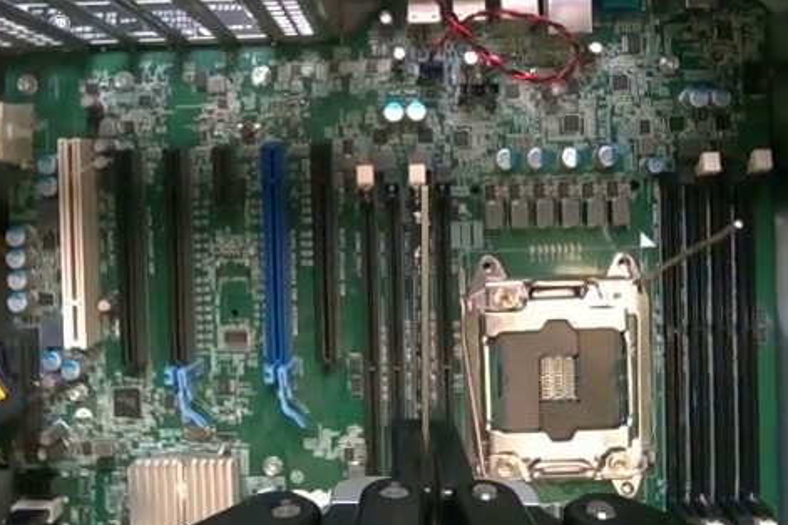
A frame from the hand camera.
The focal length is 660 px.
gripper opening for the CPU socket:
0.076 m
measured depth of the CPU socket:
0.274 m
